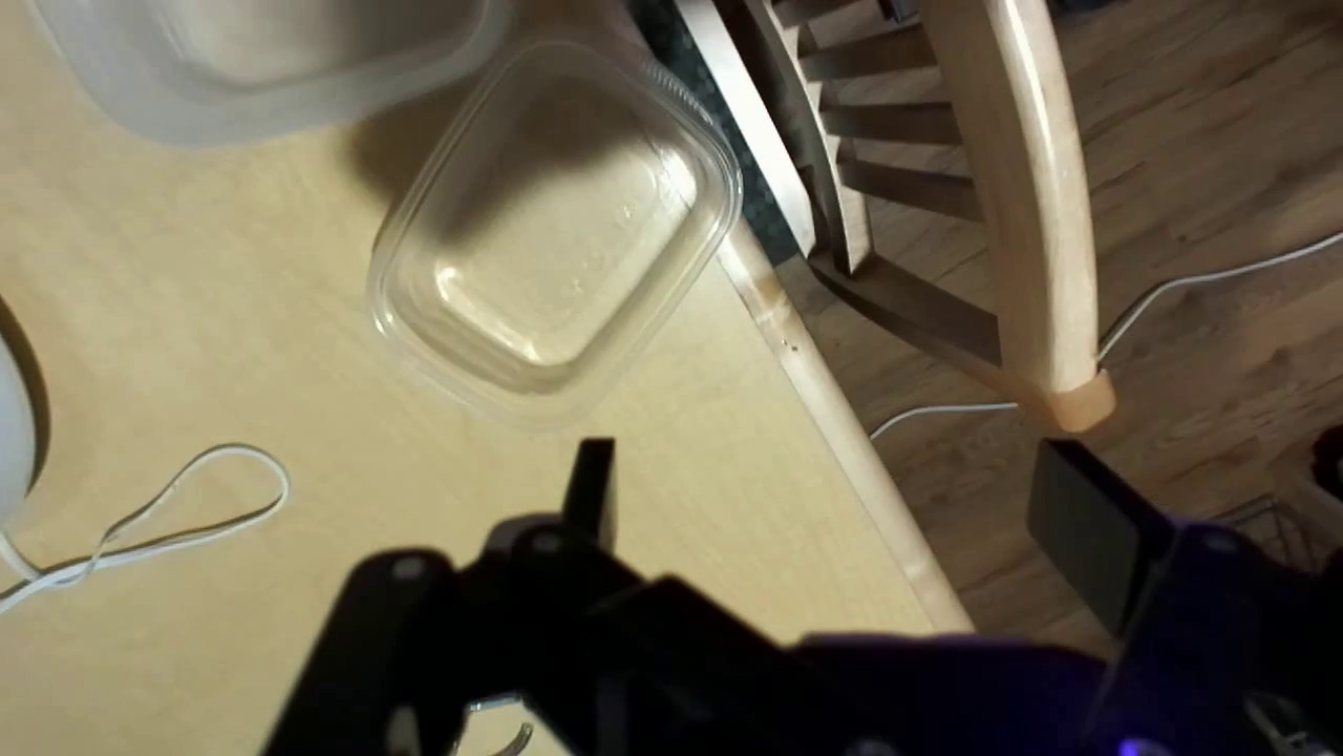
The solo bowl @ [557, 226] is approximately 6.7 in in width.
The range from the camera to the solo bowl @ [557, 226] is 18.5 in.
